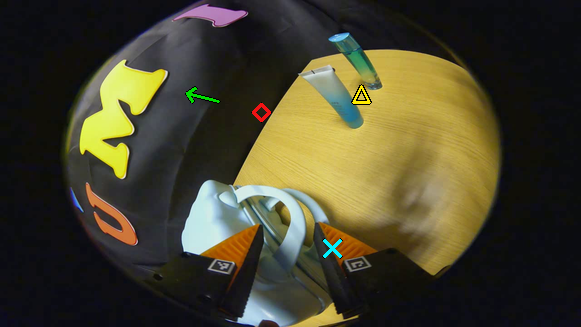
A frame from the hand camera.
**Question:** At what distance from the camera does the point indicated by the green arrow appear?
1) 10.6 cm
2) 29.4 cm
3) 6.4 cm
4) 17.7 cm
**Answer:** 2) 29.4 cm

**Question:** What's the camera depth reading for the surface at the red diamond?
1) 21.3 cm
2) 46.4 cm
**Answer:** 2) 46.4 cm

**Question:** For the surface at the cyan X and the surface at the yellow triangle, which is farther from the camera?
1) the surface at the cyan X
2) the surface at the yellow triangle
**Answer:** 2) the surface at the yellow triangle

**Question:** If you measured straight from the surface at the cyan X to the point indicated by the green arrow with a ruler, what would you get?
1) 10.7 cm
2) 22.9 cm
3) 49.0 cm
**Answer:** 3) 49.0 cm

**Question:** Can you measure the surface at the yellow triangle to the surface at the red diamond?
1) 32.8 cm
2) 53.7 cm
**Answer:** 1) 32.8 cm

